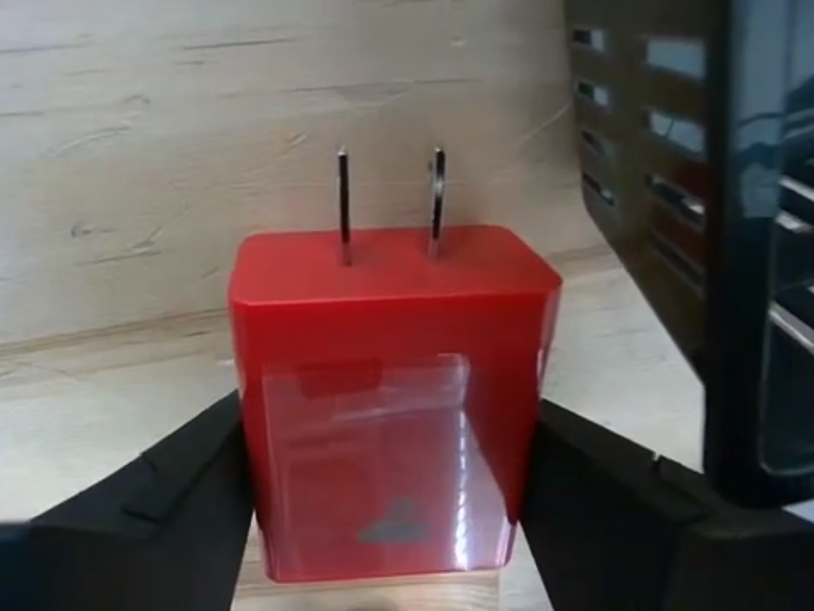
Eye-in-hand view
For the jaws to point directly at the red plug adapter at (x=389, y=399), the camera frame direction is up.
